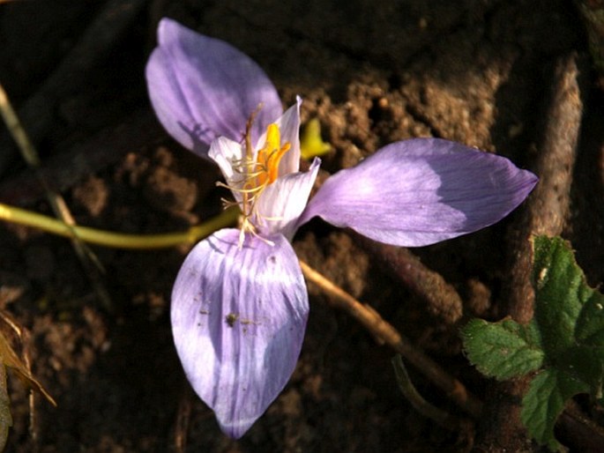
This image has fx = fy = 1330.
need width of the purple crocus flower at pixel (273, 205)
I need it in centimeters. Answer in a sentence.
The breadth of the purple crocus flower at pixel (273, 205) is about 6.4 cm.
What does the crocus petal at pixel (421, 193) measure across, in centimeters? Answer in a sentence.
To fit around the crocus petal at pixel (421, 193), the fingers should spread 2.0 cm.
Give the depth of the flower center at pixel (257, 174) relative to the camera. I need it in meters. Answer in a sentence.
The depth of the flower center at pixel (257, 174) is 0.265 m.
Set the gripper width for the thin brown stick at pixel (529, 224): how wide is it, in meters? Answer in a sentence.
To fit around the thin brown stick at pixel (529, 224), the fingers should spread 0.009 m.
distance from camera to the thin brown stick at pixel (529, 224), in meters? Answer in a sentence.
Looking through the camera, the thin brown stick at pixel (529, 224) is about 0.270 m away.
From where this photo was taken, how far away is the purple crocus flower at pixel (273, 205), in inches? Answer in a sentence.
Along the camera's viewing axis, the purple crocus flower at pixel (273, 205) is 10.4 in out.
